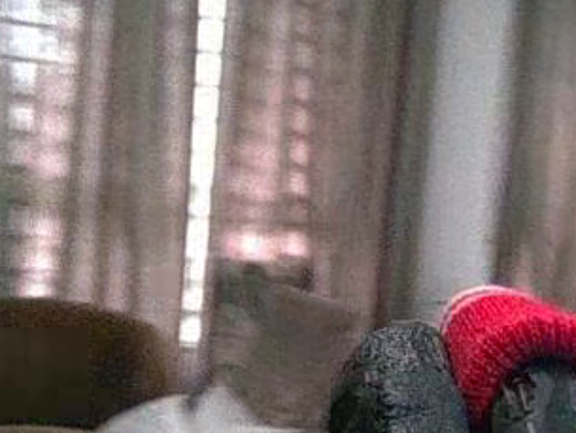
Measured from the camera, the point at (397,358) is 7.9 cm away.
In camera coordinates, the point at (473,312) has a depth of 8.4 cm.
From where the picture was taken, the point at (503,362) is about 7.6 cm away.
